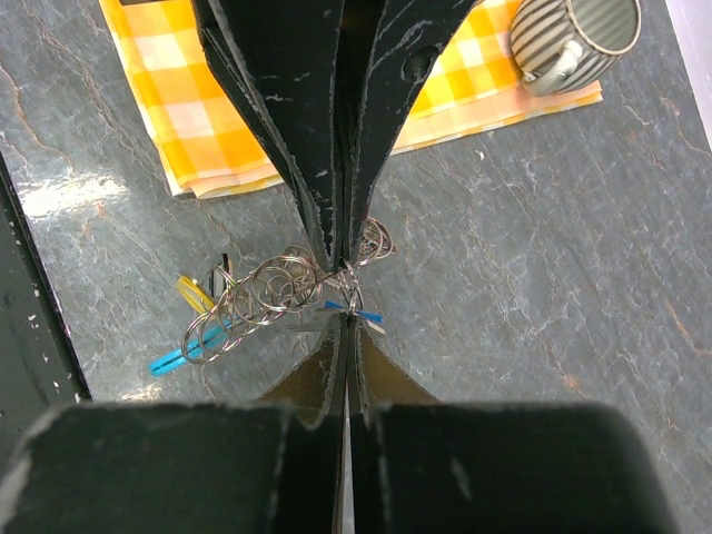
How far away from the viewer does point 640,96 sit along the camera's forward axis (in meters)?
0.49

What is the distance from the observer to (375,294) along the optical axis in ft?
1.13

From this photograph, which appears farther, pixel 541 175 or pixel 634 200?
pixel 634 200

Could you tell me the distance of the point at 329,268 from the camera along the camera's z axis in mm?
143

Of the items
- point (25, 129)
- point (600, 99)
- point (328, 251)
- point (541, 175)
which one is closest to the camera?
point (328, 251)

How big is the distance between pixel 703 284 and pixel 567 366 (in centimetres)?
23.5

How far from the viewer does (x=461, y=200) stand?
1.255ft

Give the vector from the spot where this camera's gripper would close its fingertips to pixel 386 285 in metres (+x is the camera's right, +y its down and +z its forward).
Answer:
(0.028, -0.007, 0.199)

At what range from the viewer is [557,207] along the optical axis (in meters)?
0.43

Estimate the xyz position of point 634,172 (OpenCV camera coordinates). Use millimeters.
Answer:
(309, -105, 474)

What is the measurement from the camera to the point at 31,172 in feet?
0.87

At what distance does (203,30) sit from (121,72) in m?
0.22

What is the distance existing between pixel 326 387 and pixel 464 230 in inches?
12.41

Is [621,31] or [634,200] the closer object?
[621,31]

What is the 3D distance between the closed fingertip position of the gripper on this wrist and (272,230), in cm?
18.4

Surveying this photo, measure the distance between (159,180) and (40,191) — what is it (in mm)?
69

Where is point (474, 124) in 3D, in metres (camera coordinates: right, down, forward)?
(0.109, -0.130, 0.391)

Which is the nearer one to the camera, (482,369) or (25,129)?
(25,129)

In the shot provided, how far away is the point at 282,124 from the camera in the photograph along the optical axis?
89mm

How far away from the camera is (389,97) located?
0.09 meters

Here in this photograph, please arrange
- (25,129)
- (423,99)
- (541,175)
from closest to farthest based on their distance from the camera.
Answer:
(25,129) < (423,99) < (541,175)

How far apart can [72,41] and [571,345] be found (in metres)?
0.47

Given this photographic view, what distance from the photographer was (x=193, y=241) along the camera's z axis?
29.6cm

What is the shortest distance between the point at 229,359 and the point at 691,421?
498 millimetres

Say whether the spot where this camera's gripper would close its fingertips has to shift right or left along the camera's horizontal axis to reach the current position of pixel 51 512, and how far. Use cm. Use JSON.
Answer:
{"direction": "left", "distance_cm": 1.9}

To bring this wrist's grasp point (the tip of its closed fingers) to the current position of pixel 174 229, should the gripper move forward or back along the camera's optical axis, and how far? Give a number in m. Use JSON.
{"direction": "forward", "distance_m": 0.143}

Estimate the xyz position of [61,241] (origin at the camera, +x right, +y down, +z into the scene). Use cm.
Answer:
(-18.1, -1.6, 26.7)
